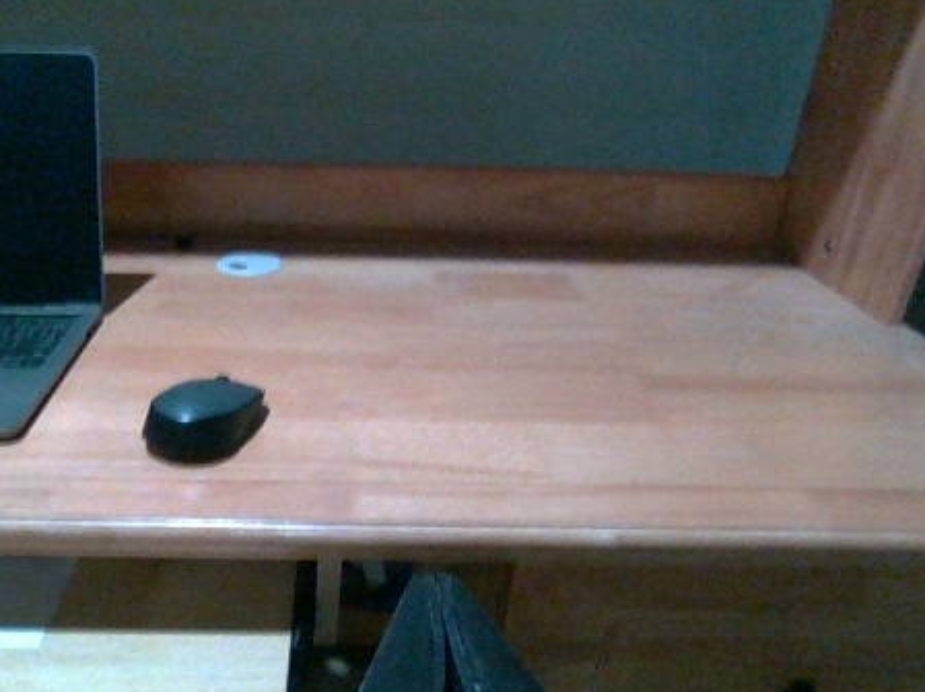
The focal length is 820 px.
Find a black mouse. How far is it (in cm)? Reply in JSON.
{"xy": [202, 421], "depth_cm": 47.5}
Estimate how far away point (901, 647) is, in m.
0.490
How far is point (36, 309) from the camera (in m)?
0.668
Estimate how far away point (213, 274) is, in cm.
76.7
